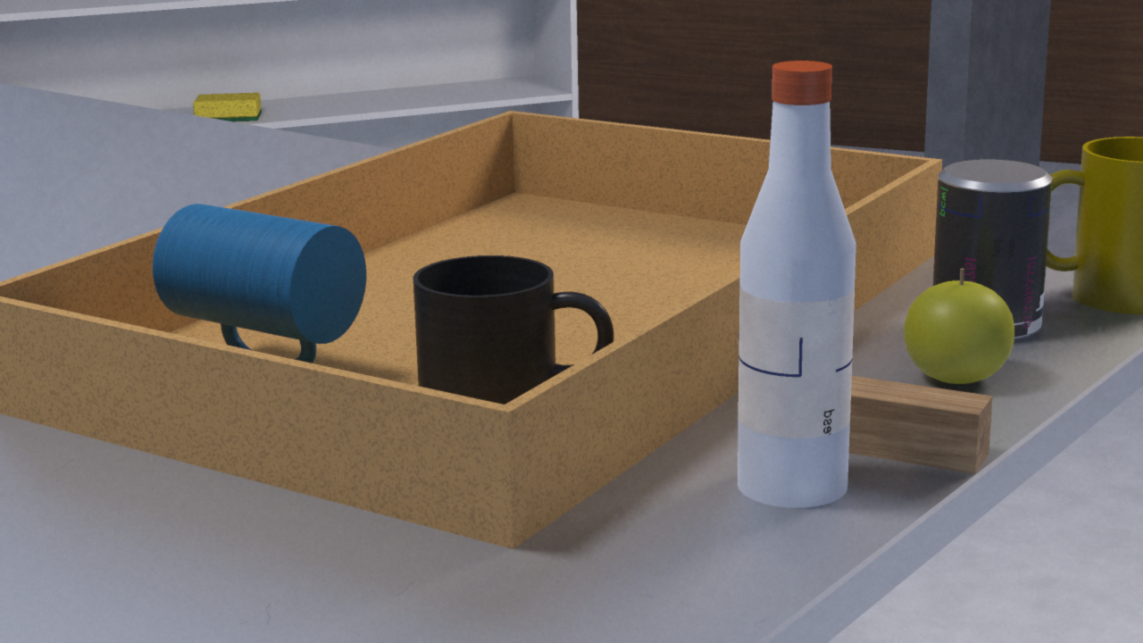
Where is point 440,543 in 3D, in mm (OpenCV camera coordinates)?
(-67, 114, 901)

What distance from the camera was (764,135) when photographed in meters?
4.88

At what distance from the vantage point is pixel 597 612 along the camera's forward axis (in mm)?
828

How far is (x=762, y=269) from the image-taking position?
0.90m

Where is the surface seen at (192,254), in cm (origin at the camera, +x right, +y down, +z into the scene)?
(-23.4, -4.2, 108.1)

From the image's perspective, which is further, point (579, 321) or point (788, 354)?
point (579, 321)

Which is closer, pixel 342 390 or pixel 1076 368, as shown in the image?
pixel 342 390

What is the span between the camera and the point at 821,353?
907 mm

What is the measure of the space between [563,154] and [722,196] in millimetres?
156

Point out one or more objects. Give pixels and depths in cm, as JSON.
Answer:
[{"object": "mug", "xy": [492, 328], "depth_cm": 102.6}]

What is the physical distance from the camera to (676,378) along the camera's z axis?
40.15 inches

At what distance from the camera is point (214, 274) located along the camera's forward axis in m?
1.07

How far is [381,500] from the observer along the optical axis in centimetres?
93.2

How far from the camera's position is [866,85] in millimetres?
4715

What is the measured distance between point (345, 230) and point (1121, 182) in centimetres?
53.1

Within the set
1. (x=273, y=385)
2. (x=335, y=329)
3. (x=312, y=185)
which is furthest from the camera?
(x=312, y=185)

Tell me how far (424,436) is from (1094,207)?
0.56 m

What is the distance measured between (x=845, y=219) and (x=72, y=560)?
43.1 cm
